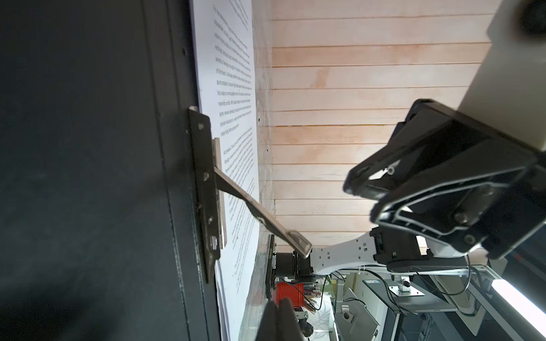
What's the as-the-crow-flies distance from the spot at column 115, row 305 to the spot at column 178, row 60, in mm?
93
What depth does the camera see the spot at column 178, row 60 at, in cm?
10.6
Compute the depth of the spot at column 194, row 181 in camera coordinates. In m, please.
0.120
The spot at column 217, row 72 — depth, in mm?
153
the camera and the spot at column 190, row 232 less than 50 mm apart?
Nope.
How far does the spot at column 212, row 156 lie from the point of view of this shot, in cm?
12.0
